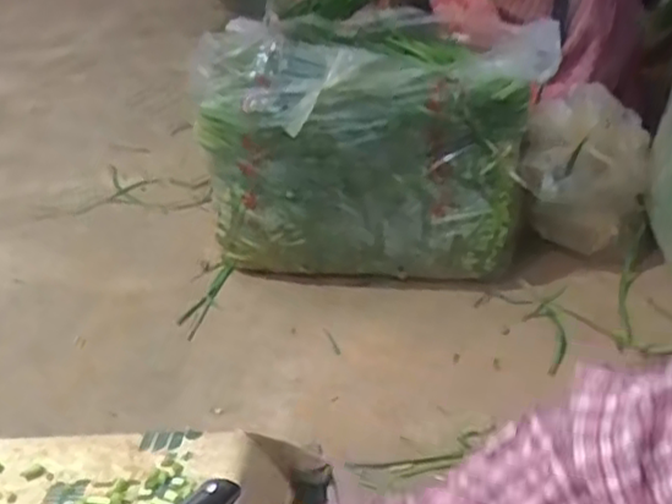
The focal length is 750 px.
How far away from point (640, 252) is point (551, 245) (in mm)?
140

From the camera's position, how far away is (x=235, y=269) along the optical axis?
4.272ft

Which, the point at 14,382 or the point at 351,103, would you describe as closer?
the point at 351,103

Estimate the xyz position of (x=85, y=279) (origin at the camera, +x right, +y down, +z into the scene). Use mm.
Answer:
(-467, 51, 1405)

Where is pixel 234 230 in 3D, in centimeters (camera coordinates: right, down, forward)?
(-16.8, -3.5, 123.9)

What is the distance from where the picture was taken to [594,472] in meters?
0.292

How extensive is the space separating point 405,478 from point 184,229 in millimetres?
724

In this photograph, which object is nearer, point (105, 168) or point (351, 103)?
point (351, 103)

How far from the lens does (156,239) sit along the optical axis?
4.812 feet

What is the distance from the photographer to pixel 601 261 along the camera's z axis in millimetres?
1096

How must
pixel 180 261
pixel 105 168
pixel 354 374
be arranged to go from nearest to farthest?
pixel 354 374 < pixel 180 261 < pixel 105 168

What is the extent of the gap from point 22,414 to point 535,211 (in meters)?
0.808

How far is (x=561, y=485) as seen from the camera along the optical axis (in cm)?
29.8

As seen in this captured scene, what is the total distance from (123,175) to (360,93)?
0.819 meters

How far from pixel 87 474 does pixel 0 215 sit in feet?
3.906

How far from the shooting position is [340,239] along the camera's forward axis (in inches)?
45.65

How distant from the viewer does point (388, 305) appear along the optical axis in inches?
44.75

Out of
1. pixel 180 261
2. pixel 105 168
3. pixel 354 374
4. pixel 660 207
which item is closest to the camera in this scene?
pixel 660 207

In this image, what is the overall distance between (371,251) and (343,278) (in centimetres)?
8.5

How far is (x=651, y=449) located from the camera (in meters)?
0.284

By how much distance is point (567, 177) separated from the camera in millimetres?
1021

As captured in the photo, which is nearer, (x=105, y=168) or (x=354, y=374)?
(x=354, y=374)

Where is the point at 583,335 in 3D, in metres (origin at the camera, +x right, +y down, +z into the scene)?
(0.351, 0.119, 1.051)
